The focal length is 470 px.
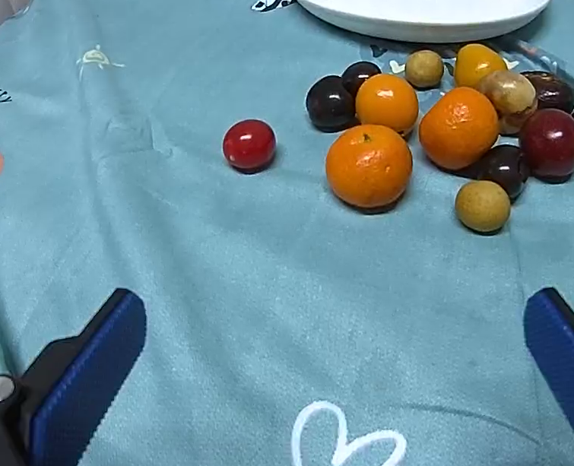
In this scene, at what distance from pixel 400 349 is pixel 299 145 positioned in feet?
0.465

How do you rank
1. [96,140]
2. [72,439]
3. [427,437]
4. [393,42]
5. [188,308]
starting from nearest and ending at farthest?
[72,439] < [427,437] < [188,308] < [96,140] < [393,42]

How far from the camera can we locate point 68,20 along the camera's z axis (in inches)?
16.16

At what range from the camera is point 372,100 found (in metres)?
0.256

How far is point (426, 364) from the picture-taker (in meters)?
0.178

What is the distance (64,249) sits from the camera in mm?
238

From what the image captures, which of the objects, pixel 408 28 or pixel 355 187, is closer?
pixel 355 187

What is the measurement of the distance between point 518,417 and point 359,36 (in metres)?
0.302

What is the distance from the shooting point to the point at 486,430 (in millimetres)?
155

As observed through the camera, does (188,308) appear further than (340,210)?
No

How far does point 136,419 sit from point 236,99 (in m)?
0.218

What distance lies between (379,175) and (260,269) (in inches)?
2.87

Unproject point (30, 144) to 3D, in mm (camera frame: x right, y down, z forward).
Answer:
(-187, -57, 298)

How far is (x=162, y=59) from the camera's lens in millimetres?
359

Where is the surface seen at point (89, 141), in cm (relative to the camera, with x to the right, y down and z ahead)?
(-13.0, -5.5, 28.2)

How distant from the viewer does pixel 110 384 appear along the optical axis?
0.094 m

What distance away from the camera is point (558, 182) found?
0.760 ft

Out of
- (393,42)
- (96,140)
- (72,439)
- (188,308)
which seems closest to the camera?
(72,439)

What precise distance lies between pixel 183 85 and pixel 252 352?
0.219 m

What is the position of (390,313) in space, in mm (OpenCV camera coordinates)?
(44, 35, 197)

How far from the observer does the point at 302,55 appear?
1.116ft

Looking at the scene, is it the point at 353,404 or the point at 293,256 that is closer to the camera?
the point at 353,404

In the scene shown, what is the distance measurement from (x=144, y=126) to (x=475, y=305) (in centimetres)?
23.3
